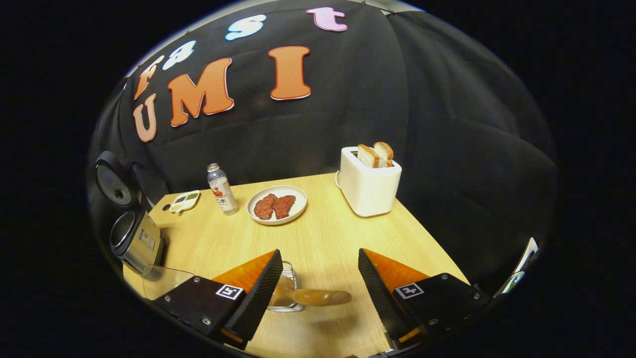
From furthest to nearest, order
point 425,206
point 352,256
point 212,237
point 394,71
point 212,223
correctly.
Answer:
point 425,206, point 394,71, point 212,223, point 212,237, point 352,256

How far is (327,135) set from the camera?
2.007 ft

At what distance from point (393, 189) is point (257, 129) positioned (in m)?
0.526

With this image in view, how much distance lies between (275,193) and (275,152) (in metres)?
0.199

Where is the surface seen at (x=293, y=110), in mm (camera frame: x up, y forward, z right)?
(304, 538, -93)

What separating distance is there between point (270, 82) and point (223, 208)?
0.526m

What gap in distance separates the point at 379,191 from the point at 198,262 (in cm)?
50.4

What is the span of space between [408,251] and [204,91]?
0.897 metres

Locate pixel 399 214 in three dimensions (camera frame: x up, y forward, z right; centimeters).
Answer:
(-10.5, 40.1, 22.7)

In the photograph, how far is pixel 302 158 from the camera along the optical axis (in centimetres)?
65.0

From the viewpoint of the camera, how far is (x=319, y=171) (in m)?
0.697

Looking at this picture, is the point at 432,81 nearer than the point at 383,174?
No

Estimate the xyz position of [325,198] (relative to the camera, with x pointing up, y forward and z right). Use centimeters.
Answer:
(-6.2, 51.2, 2.1)

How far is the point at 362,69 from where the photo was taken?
1.548 ft

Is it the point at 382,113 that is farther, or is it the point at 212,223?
the point at 382,113

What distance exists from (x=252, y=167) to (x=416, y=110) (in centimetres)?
77.8

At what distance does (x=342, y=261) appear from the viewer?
290 mm

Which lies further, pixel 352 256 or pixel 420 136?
pixel 420 136

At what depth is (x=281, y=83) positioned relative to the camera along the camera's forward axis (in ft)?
1.534

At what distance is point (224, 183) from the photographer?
1.351ft

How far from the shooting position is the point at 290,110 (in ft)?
1.759

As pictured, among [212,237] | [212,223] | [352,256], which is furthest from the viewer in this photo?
[212,223]

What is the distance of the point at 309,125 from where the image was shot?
0.579 metres
